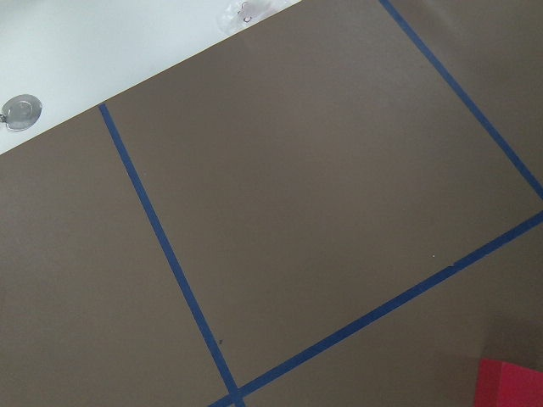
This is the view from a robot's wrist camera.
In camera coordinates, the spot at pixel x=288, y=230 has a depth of 17.9 in.
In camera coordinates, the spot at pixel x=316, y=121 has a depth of 19.3 in.
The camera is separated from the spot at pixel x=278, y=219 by 18.1 in.
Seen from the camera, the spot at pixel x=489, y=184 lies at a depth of 17.7 in.
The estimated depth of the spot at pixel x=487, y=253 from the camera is 16.9 in.
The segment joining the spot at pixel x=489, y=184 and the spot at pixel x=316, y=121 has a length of 8.4 in.
